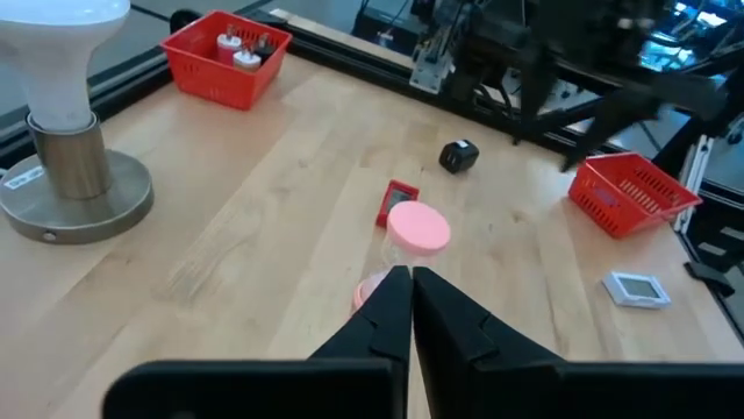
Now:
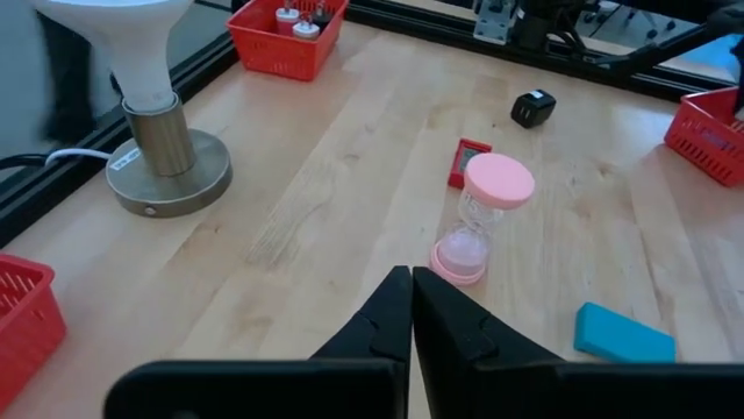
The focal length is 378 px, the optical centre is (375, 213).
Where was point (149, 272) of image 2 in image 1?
[40, 307]
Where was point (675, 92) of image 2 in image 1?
[578, 152]
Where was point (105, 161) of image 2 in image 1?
[0, 177]
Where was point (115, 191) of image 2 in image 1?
[7, 212]
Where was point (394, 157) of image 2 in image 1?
[326, 194]
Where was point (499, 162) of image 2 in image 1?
[419, 211]
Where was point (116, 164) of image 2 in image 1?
[12, 182]
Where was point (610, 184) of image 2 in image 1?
[522, 231]
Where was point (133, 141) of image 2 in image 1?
[35, 158]
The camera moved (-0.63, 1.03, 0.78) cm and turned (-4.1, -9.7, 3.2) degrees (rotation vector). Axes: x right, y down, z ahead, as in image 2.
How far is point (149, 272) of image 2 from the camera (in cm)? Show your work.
In image 1: (40, 307)
Lens distortion: small
With the camera's turn undone = (40, 307) rotated by (4.1, 9.7, -3.2) degrees = (148, 284)
Parallax in y = 284 - 272 = 12 px
Pixels from centre = 284 - 213 = 71 px
Depth = (focal length · move down - pixels from centre · move ahead) / parallax = (378 · 1.03 - 71 · 0.78) / 12 = (389.34 - 55.38) / 12 = 333.96 / 12 = 27.8 cm
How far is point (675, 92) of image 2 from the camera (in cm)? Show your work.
In image 1: (578, 152)
Lens distortion: small
With the camera's turn undone = (578, 152) rotated by (4.1, 9.7, -3.2) degrees = (669, 100)
Parallax in y = 100 - 92 = 8 px, too small to triangulate
Estimated depth ≈ 54.4 cm
